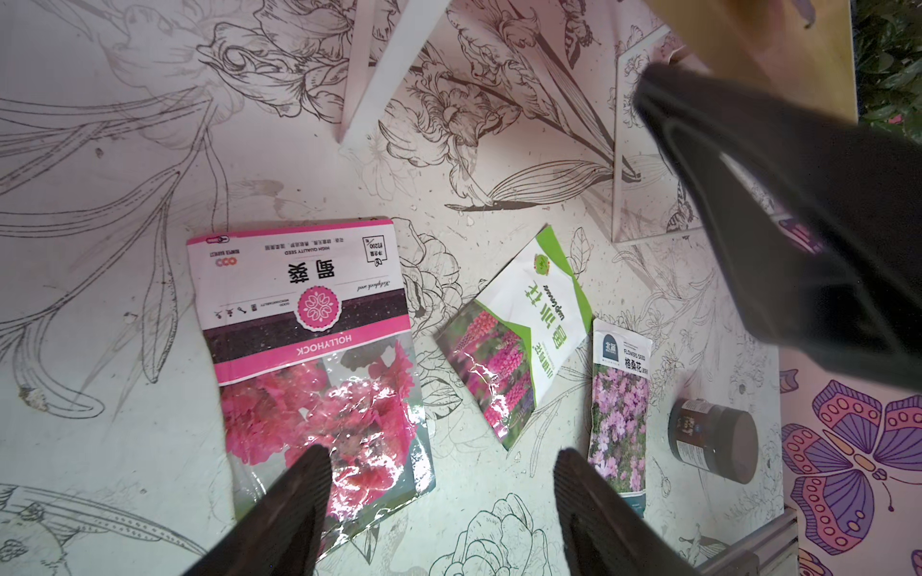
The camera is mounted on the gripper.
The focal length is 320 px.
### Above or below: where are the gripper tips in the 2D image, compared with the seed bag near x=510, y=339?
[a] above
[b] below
[b] below

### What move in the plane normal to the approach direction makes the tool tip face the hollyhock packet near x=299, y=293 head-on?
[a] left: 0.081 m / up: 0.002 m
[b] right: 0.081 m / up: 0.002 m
[a] left: 0.081 m / up: 0.002 m

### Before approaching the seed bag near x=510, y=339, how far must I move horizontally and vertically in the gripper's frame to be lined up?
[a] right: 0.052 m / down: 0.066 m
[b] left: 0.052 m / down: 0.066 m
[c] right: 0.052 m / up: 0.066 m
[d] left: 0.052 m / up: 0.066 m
[a] right: 0.052 m / down: 0.066 m

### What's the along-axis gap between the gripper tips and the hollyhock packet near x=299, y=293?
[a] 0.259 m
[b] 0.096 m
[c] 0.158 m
[b] 0.096 m

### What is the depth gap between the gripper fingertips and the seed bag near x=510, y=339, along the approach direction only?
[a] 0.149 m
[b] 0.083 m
[a] 0.149 m

